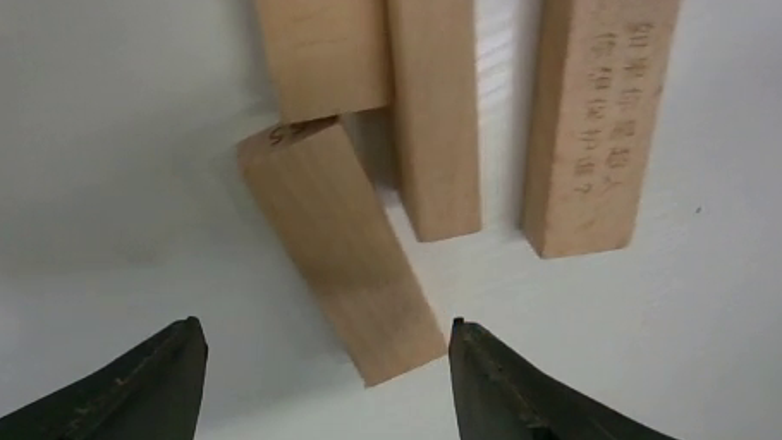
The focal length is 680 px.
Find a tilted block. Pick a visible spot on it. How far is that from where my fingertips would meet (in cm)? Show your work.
Where the fingertips would meet: at (323, 335), depth ~ 14.9 cm
Tilted block: at (337, 251), depth ~ 15.8 cm
Forward = object depth - fingertip depth = 15.8 - 14.9 = 0.9 cm
Right of the fingertips ~ 0.3 cm
Down from the fingertips ~ -1.8 cm
Straight-line distance = sqrt(forward**2 + right**2 + down**2) = sqrt(0.9**2 + 0.3**2 + (-1.8)**2) = 2.0 cm
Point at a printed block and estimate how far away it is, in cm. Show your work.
Pixel: (607, 88)
Opposite edges: (534, 84), (660, 97)
Size in pixels = sqrt((660 - 534)**2 + (97 - 84)**2) = 127 px
Physical size ~ 2.8 cm
Depth = focal length * physical size / size in pixels = 680 * 2.8 / 127 = 15.0 cm
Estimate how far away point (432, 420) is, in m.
0.214
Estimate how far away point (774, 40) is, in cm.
16.1
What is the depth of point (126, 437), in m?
0.099
